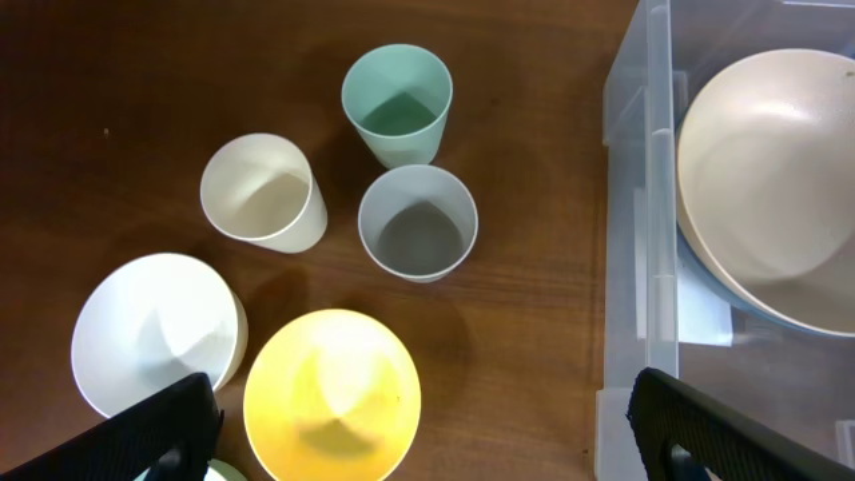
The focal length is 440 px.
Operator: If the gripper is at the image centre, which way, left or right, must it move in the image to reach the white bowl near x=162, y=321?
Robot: left
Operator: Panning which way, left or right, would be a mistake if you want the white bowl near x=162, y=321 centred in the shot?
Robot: right
